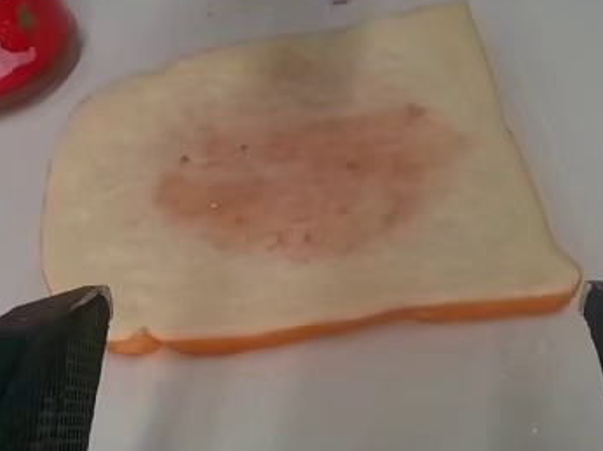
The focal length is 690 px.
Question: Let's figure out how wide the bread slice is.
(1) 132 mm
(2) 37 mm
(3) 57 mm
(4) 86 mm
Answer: 1

